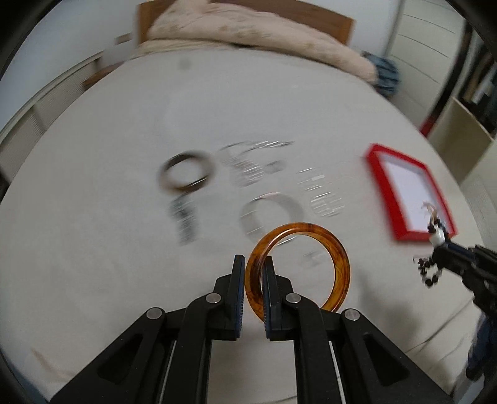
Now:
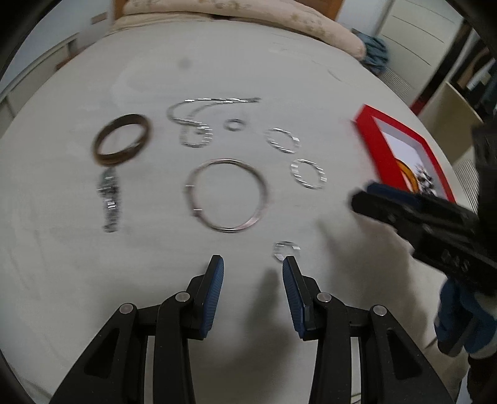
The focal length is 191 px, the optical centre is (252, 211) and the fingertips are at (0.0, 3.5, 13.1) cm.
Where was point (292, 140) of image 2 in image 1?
[320, 177]
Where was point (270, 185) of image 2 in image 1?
[305, 213]
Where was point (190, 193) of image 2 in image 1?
[247, 218]
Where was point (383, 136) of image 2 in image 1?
[387, 170]
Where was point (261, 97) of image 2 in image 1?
[295, 139]
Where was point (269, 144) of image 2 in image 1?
[303, 181]
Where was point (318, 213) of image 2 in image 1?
[337, 231]
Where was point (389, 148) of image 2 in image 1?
[392, 180]
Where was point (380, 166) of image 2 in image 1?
[384, 195]
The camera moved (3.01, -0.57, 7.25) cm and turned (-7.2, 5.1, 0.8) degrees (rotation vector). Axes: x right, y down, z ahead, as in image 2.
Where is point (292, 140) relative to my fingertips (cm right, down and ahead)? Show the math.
Match in image 1: (320, 177)
Lens distortion: too large to triangulate
Estimated depth ≈ 21.1 cm
Right of the camera ≈ 4.8 cm
Down from the camera ≈ -8.4 cm
Offset = (right, down, depth) − fingertips = (4.8, -8.4, 21.1) − (0.0, 3.5, 13.1) = (4.8, -11.9, 8.0) cm
Between the fingers? no
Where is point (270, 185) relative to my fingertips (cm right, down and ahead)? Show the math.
Match in image 1: (305, 213)
Lens distortion: too large to triangulate
Estimated depth ≈ 17.4 cm
Right of the camera = (x − centre x) × depth / focal length = (270 − 252) × 17.4 / 191 = 1.6 cm
Down from the camera = (y − centre y) × depth / focal length = (185 − 211) × 17.4 / 191 = -2.4 cm
Offset = (right, down, depth) − fingertips = (1.6, -2.4, 17.4) − (0.0, 3.5, 13.1) = (1.6, -5.9, 4.3) cm
Between the fingers? no
